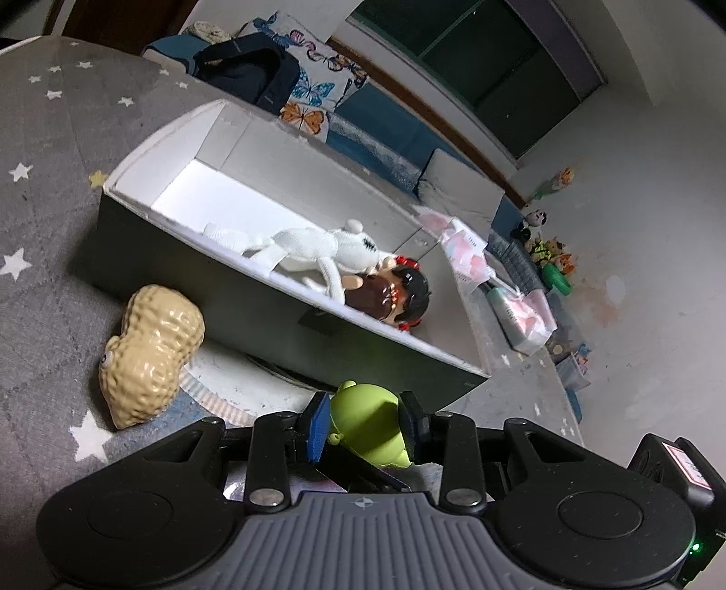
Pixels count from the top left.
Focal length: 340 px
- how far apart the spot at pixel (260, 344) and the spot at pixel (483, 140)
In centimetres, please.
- Around 291.9 centimetres.
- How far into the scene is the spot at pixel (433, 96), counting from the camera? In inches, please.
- Around 82.6 inches.
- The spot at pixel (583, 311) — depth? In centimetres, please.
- Around 198.6 centimetres.
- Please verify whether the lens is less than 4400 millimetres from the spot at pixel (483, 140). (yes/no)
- Yes.
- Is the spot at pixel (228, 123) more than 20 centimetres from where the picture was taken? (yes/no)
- Yes.
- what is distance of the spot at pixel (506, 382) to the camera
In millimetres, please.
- Around 446 millimetres.
